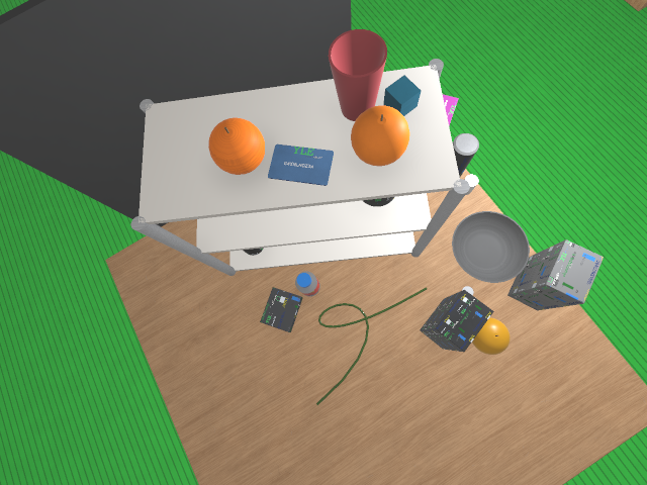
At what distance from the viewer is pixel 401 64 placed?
172.2 centimetres

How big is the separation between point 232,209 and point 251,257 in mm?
375

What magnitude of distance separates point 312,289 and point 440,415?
37.3 centimetres

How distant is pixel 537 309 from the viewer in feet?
2.456

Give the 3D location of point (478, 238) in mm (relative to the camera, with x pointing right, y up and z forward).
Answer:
(362, 8, 805)

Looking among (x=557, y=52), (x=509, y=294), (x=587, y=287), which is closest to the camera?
(x=587, y=287)

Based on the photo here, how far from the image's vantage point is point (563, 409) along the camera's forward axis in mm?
702

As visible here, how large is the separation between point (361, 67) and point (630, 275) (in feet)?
4.959

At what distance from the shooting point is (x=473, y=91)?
5.390 ft

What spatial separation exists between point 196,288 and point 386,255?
46.6cm

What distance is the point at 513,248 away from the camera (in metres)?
0.784

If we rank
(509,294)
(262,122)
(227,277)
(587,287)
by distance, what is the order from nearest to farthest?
(262,122) → (587,287) → (509,294) → (227,277)

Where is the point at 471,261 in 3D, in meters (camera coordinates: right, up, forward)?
(0.340, -0.043, 0.793)

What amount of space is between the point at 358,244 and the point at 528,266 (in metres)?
0.368

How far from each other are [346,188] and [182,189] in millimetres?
234

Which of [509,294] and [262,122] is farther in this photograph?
[509,294]

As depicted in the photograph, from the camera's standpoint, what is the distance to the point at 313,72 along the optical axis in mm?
1085

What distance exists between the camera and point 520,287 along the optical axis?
72.1 cm

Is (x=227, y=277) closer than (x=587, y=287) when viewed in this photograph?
No

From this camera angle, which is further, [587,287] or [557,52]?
[557,52]

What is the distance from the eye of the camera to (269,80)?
101.5 centimetres

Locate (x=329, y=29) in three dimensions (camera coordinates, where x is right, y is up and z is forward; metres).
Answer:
(0.016, 0.601, 0.976)

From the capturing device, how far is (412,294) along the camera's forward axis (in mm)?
787
